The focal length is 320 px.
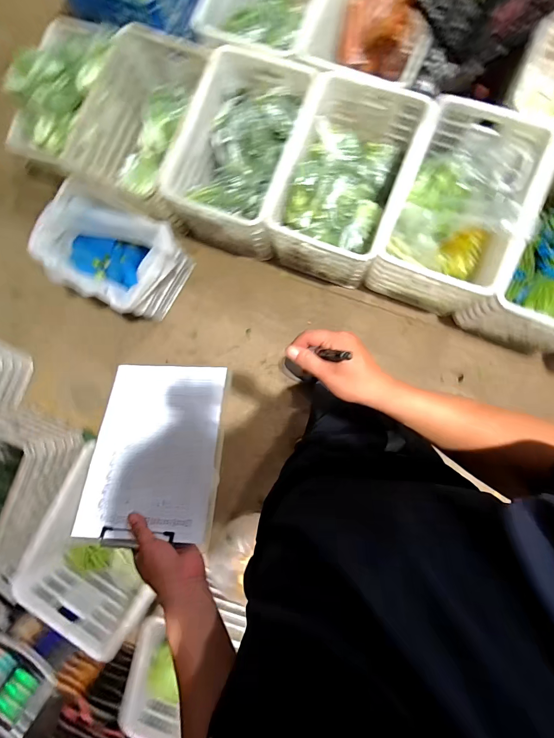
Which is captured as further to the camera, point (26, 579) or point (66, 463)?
point (66, 463)

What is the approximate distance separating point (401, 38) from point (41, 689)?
2411mm

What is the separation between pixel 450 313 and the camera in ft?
4.215

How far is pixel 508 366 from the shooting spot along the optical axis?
1.269 metres

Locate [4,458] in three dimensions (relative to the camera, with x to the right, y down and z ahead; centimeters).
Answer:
(-118.5, 39.1, 139.2)

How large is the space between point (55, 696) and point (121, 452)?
47.55 inches

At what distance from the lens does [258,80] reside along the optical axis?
1.219 metres

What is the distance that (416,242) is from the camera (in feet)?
3.879

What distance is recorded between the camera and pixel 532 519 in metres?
0.196

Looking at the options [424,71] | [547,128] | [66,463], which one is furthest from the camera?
[66,463]

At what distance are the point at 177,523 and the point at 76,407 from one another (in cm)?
125.7

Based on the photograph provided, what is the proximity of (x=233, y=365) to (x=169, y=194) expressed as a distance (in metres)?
0.699

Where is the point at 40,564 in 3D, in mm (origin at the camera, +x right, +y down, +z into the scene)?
(-803, 666, 1088)

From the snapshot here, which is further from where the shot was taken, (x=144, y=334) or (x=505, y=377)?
(x=144, y=334)

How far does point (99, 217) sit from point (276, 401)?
1.037m

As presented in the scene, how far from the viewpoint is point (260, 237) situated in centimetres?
119.2

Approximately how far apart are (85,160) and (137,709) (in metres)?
1.936

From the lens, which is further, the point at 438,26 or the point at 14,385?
the point at 14,385

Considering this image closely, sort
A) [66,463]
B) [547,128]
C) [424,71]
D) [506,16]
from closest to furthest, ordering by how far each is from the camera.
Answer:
[506,16]
[547,128]
[424,71]
[66,463]

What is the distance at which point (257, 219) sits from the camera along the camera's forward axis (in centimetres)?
107.9

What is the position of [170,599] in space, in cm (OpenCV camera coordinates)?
(-14.2, 30.6, 42.4)

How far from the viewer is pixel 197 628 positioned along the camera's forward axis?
41.1 cm

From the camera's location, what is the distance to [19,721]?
811mm
